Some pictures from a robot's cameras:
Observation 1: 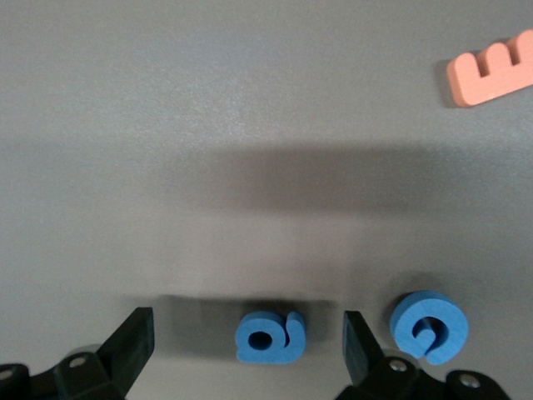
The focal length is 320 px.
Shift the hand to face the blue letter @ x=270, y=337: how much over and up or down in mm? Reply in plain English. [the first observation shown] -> In the wrist camera view, aligning the jaws with the blue letter @ x=270, y=337 takes a move of 11mm right and 3mm down.
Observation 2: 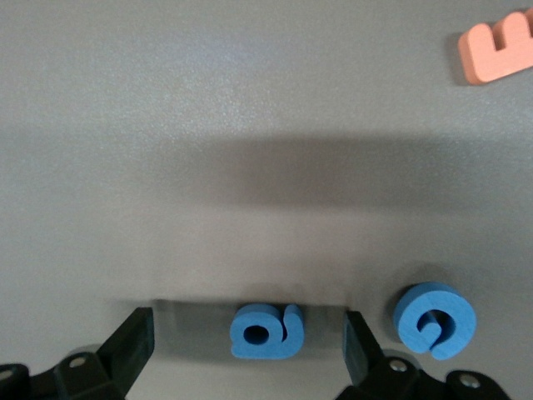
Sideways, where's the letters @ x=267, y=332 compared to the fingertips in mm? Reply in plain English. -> Taken left-right from the claw, the letters @ x=267, y=332 is located 10mm right.
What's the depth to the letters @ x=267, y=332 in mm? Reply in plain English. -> From where the picture was taken, the letters @ x=267, y=332 is about 150mm away.
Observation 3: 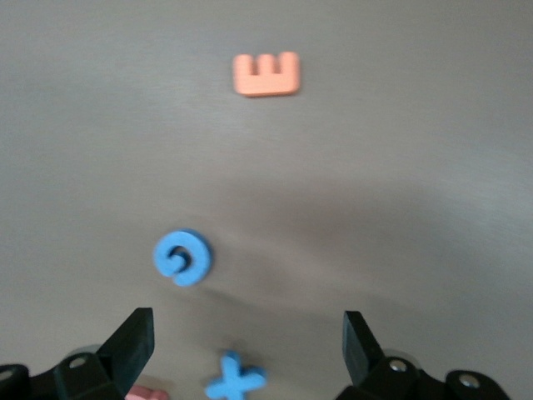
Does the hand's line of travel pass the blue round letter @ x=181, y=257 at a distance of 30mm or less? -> no
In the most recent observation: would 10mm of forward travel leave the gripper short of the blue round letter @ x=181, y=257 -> yes
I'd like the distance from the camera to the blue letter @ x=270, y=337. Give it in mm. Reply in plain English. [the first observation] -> Along the camera's viewing axis, the blue letter @ x=270, y=337 is 159mm out.
